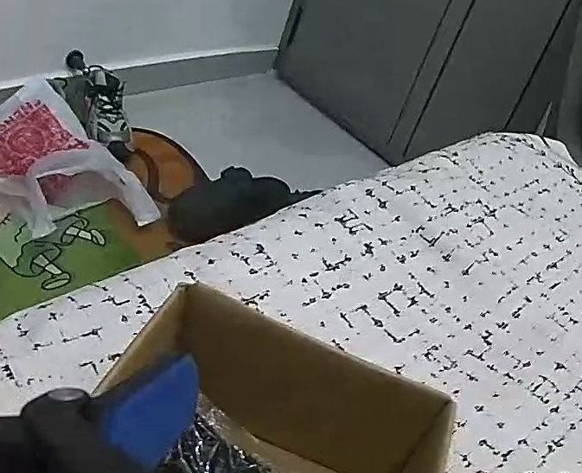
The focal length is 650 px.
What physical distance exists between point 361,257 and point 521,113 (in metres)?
0.98

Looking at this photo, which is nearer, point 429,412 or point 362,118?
point 429,412

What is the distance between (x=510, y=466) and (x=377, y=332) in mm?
142

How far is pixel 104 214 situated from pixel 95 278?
0.15 meters

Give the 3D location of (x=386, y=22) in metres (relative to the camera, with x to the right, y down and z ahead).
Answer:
(0.230, -0.540, 1.550)

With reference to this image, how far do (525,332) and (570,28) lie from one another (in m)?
0.96

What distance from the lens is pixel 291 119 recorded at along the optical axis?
167.4 cm

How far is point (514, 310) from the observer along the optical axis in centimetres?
52.4

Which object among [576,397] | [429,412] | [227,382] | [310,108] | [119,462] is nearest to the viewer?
[119,462]

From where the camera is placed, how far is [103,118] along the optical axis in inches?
50.30

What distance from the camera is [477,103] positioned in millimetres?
1426

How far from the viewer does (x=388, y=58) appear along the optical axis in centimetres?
157.3

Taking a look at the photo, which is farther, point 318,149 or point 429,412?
point 318,149

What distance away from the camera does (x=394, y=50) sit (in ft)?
5.10

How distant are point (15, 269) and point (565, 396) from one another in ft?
2.88

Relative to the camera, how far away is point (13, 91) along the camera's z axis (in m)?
1.29

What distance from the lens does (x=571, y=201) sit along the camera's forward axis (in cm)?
70.6

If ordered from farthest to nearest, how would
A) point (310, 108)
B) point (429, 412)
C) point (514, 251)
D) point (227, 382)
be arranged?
point (310, 108), point (514, 251), point (227, 382), point (429, 412)

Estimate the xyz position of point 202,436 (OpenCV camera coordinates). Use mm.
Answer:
(-50, 107, 334)

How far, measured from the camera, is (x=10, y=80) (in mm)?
1299

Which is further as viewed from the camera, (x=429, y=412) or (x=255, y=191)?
(x=255, y=191)

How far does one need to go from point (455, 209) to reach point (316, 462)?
328mm

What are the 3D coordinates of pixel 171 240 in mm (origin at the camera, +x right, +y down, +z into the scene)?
(-218, 9, 1160)
